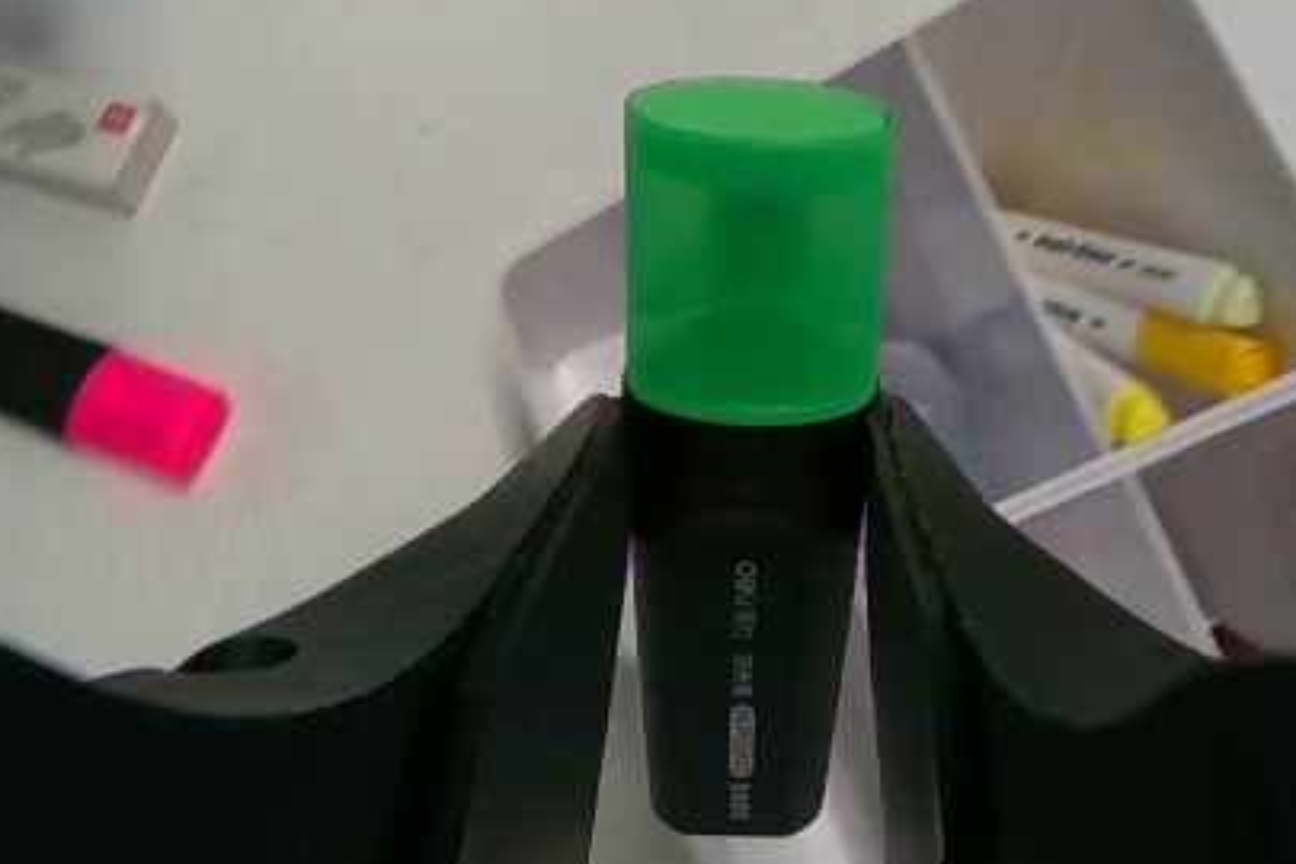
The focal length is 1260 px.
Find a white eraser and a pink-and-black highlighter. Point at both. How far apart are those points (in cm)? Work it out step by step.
White eraser: at (59, 136), depth: about 34.7 cm
Pink-and-black highlighter: at (88, 392), depth: about 32.3 cm
Gap across the image: about 7.3 cm
Depth gap = 34.7 - 32.3 = 2.4 cm
Total distance = sqrt(gap across the image^2 + depth gap^2) = sqrt(7.3^2 + 2.4^2) = 7.7 cm
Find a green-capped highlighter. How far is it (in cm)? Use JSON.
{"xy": [756, 177], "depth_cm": 12.2}
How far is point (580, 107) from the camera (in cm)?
37.2
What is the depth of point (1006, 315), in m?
0.248
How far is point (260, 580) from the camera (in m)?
0.324
